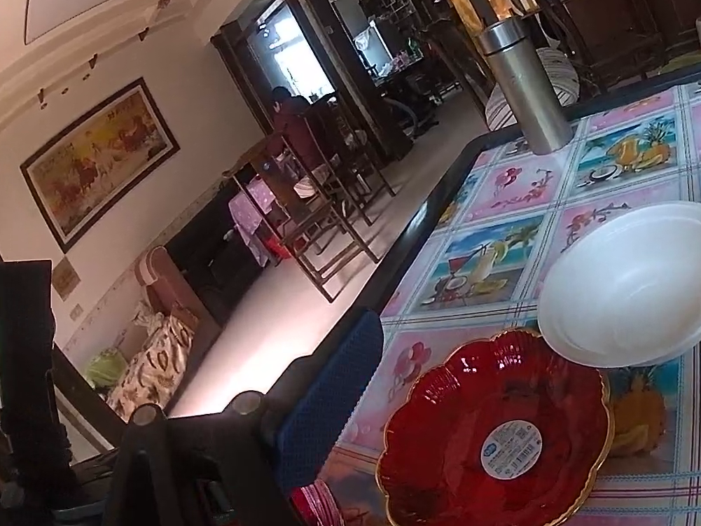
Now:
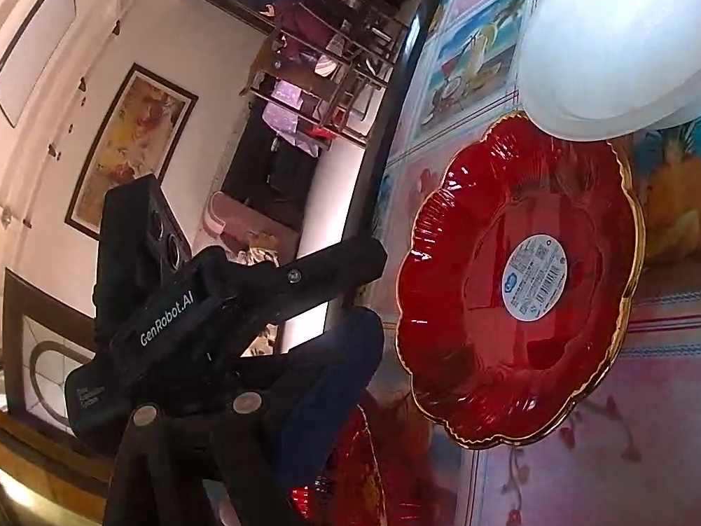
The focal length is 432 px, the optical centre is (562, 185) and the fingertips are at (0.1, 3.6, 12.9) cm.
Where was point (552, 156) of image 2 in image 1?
[545, 367]
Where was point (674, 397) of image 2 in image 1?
out of view
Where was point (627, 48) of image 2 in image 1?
[622, 305]
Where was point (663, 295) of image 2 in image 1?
[612, 475]
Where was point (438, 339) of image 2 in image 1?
[420, 476]
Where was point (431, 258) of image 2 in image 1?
[426, 413]
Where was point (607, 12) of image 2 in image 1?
[612, 275]
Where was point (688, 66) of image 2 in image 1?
[664, 329]
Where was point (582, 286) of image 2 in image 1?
[551, 463]
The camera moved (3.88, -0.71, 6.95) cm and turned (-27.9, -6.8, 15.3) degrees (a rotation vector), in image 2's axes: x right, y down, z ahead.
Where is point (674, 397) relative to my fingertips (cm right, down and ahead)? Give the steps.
Same point in image 1: out of view, so can't triangulate
Estimated depth ≈ 12.9 cm
Right of the camera ≈ 3.8 cm
Down from the camera ≈ 7.1 cm
Offset = (right, down, depth) − fingertips = (3.8, 7.1, 12.9) − (0.1, 3.6, 12.9) = (3.7, 3.5, 0.0) cm
Would the fingertips close on that exact spot? no
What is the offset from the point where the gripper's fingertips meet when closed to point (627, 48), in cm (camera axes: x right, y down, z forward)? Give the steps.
Same point in image 1: (622, 305)
Lens distortion: small
With the camera's turn undone = (622, 305) rotated by (27.9, 6.8, -15.3) degrees = (677, 65)
Shift in x = 677 − 627 = 50 px
Pixels from centre = 677 − 562 = 115 px
Depth = (focal length × move right − pixels from centre × move ahead) / shift = (432 × 3.88 − 115 × 6.95) / 50 = (1676.16 − 799.25) / 50 = 876.91 / 50 = 17.5 cm
Right of the camera ≈ 2.8 cm
Down from the camera ≈ -5.8 cm
Offset = (right, down, depth) − fingertips = (2.8, -5.8, 17.5) − (0.1, 3.6, 12.9) = (2.7, -9.4, 4.6) cm
Would the fingertips close on that exact spot? no
